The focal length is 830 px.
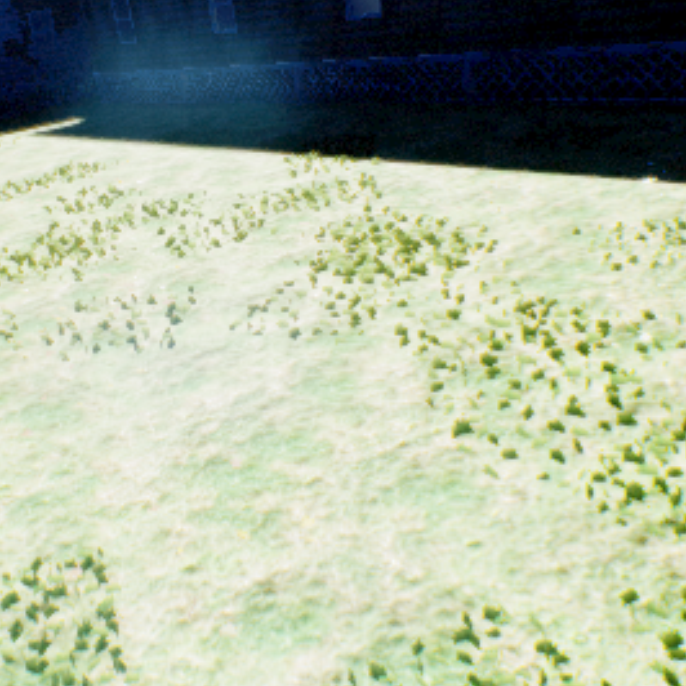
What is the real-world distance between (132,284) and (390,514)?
5.34 metres

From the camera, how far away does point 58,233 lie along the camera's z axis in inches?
483

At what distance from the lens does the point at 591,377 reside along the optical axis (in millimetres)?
6819

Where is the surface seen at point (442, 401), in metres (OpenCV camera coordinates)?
(0.69, 0.39, 6.69)

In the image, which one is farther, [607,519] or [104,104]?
[104,104]

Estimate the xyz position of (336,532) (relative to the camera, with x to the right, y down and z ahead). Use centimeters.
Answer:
(-9, 111, 537)

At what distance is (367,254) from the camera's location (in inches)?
380

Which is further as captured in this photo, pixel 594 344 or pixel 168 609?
pixel 594 344

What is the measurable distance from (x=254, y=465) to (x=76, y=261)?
5938 millimetres

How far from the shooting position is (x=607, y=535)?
5.23 metres

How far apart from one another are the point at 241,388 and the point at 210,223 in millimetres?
5185

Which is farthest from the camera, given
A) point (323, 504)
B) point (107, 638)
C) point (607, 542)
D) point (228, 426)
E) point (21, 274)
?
point (21, 274)

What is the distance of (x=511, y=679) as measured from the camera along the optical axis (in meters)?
4.34

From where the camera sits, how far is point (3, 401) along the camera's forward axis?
7296 millimetres

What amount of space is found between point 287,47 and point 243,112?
2.00 m

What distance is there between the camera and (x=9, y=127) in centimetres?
2480

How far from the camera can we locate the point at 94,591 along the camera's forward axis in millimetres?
5006

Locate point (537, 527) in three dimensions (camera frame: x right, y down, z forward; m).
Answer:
(1.05, 1.00, 5.32)

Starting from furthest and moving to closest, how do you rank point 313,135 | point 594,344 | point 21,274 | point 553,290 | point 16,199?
point 313,135, point 16,199, point 21,274, point 553,290, point 594,344

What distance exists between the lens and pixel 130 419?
681 cm

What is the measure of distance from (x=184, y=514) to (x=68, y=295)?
16.1ft

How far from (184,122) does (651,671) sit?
60.8 ft

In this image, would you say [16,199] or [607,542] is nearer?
[607,542]
